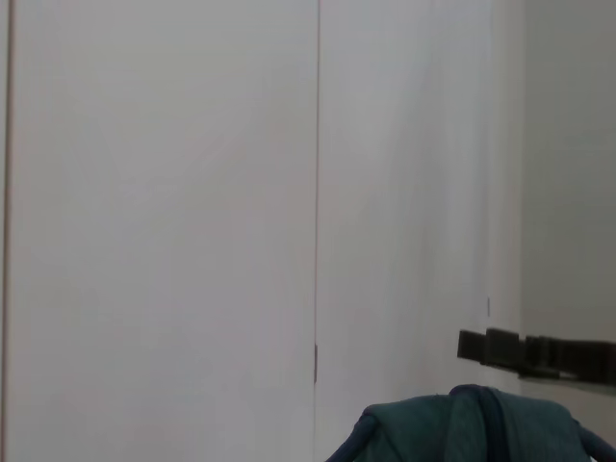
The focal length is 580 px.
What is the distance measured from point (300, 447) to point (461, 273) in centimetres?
57.3

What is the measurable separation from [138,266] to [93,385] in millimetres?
91

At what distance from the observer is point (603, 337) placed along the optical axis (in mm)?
1448

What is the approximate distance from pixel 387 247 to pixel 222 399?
1.235ft

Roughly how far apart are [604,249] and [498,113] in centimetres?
45.3

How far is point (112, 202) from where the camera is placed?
429 millimetres

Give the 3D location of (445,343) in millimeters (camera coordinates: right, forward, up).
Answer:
(252, 1031, -192)

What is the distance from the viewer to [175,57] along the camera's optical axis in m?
0.48

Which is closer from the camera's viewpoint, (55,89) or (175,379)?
(55,89)

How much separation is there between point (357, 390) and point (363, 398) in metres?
0.02

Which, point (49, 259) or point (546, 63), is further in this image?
point (546, 63)

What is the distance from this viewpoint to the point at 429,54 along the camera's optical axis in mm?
961

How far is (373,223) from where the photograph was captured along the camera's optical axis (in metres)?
0.79

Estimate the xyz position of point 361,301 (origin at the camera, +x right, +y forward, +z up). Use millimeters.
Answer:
(78, 765, -89)

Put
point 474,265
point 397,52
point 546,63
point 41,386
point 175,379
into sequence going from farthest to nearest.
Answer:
1. point 546,63
2. point 474,265
3. point 397,52
4. point 175,379
5. point 41,386

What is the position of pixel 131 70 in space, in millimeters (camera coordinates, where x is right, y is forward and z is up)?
(-128, 443, 123)

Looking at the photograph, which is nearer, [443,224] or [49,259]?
[49,259]

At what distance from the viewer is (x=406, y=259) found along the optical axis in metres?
0.89

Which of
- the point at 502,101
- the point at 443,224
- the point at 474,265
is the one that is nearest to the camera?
the point at 443,224

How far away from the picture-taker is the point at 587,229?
1.48m

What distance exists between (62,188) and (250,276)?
217 mm

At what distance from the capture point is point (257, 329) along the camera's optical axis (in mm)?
576

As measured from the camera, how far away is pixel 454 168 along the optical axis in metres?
1.07
